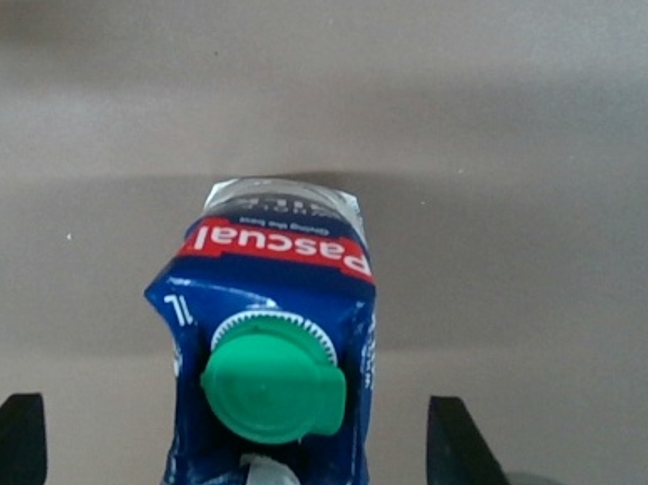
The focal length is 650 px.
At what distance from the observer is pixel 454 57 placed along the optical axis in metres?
0.330

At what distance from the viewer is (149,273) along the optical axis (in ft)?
1.142

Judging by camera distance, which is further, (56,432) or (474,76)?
(56,432)

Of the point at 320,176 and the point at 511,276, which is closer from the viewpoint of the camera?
the point at 320,176

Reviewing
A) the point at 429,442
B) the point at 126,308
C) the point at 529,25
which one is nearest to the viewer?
the point at 429,442

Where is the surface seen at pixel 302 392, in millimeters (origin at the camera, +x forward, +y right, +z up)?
(159, -6, -36)

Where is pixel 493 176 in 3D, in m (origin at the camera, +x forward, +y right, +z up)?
(0.348, 0.089, 0.036)

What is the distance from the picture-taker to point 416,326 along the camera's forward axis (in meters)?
0.367

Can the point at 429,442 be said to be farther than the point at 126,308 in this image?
No

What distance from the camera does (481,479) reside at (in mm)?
123

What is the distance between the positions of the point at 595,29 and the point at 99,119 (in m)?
0.258

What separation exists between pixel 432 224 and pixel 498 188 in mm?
39

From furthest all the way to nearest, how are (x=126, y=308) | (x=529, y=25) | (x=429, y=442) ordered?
(x=126, y=308), (x=529, y=25), (x=429, y=442)

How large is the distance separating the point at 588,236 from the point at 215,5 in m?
0.232

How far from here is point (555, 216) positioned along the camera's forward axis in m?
0.356

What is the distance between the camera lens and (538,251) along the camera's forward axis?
361mm

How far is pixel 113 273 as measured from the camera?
0.347 m

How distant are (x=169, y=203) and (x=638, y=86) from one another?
25.2 centimetres

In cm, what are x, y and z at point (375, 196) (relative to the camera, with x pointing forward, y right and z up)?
(34.6, 2.7, 2.5)

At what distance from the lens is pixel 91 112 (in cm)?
32.3

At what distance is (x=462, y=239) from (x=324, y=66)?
0.390 feet

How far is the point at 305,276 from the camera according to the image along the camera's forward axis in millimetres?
170

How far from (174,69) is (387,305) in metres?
0.170
